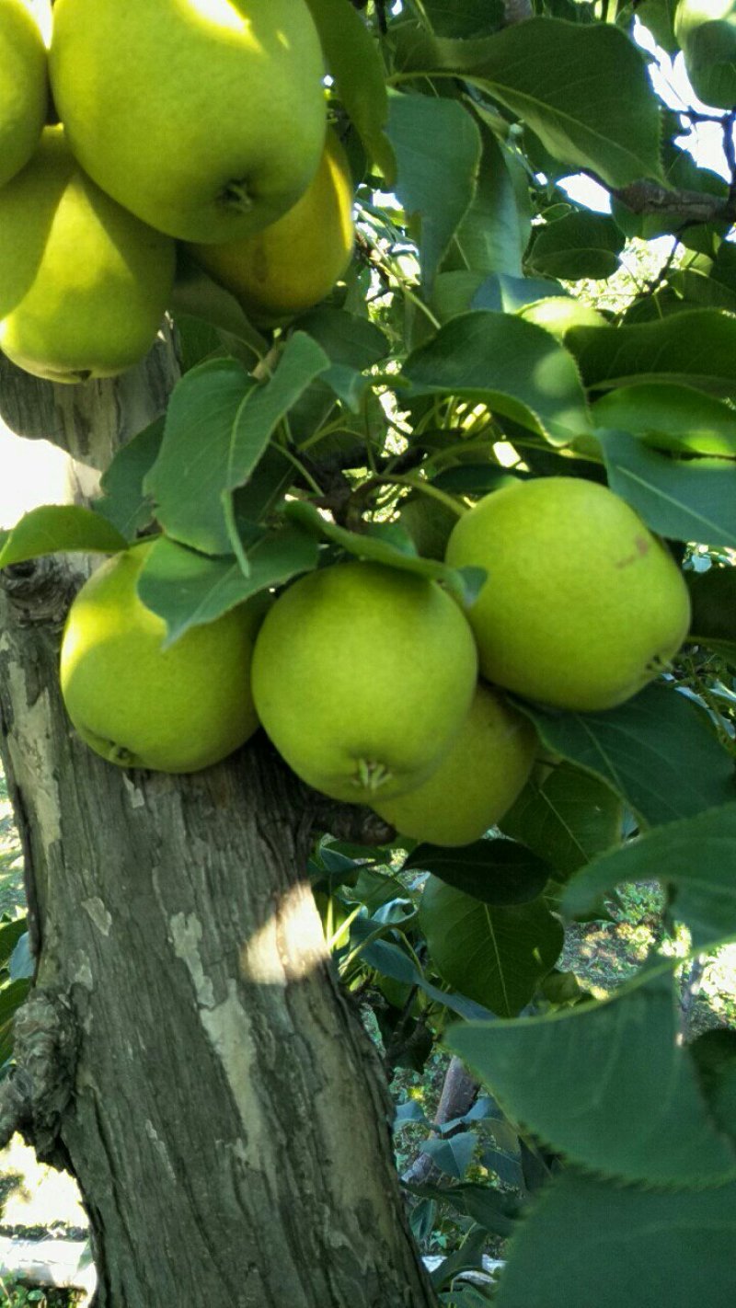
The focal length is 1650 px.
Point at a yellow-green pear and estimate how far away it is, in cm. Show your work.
Location: (569, 594)
Endpoints: (490, 495), (645, 682)
Apparent size = sqrt((645 - 490)^2 + (682 - 495)^2) = 243 px
Physical size: about 7.8 cm
Depth = focal length * physical size / apparent size = 1650 * 7.8 / 243 = 53.0 cm
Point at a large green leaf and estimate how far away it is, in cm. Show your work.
Location: (561, 89)
Endpoints: (407, 42), (658, 133)
Apparent size = sqrt((658 - 407)^2 + (133 - 42)^2) = 267 px
Physical size: about 10.5 cm
Depth = focal length * physical size / apparent size = 1650 * 10.5 / 267 = 64.9 cm
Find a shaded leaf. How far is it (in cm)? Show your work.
Location: (434, 167)
Endpoints: (428, 96), (431, 284)
Apparent size = sqrt((431 - 428)^2 + (284 - 96)^2) = 188 px
Physical size: about 6.9 cm
Depth = focal length * physical size / apparent size = 1650 * 6.9 / 188 = 60.6 cm
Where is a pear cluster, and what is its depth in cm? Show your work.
Location: (391, 660)
Endpoints: (72, 718), (689, 608)
Apparent size = sqrt((689 - 72)^2 + (718 - 608)^2) = 627 px
Physical size: about 20.3 cm
Depth = focal length * physical size / apparent size = 1650 * 20.3 / 627 = 53.4 cm
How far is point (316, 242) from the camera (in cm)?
59.8
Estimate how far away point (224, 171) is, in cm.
52.4
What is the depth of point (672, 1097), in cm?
44.3
